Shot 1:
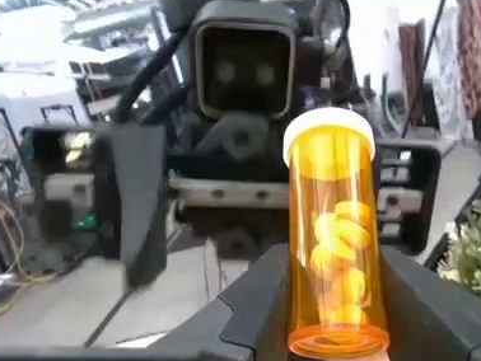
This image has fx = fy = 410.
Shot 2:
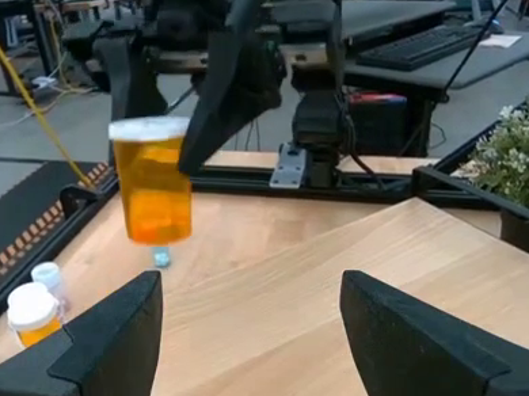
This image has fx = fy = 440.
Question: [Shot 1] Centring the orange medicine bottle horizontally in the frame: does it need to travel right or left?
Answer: left

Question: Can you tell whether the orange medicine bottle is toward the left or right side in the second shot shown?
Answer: left

